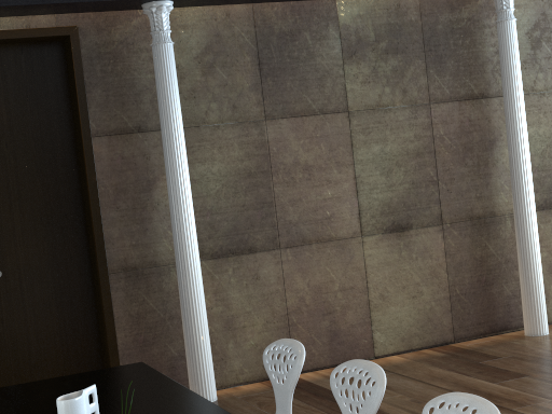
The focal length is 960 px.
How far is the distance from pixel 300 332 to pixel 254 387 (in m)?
0.59

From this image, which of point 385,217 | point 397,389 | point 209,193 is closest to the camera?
point 397,389

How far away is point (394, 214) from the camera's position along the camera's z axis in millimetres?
7837

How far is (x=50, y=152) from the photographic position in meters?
6.98

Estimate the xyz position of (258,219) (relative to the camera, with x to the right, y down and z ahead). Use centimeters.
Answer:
(-14, 10, 737)

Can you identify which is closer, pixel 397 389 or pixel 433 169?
pixel 397 389

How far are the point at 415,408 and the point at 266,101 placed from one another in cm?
261

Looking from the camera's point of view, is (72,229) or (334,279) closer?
(72,229)

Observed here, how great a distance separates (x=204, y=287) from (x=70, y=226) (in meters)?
1.10

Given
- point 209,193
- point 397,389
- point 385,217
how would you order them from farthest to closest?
1. point 385,217
2. point 209,193
3. point 397,389

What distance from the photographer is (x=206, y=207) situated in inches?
284

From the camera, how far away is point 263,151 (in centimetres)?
739

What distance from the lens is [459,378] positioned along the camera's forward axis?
684 centimetres

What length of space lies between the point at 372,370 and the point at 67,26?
406cm

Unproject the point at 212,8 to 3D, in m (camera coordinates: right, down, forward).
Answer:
(-0.48, -1.50, 7.23)

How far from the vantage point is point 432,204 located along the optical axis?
26.2ft

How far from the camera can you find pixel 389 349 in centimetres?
782

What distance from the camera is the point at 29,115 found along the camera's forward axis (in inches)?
273

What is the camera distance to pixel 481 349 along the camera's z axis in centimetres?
772

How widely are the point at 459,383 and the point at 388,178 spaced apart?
1.86 meters

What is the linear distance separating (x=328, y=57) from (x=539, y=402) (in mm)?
3119

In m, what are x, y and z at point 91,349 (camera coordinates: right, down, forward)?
(-1.39, 1.07, 7.10)
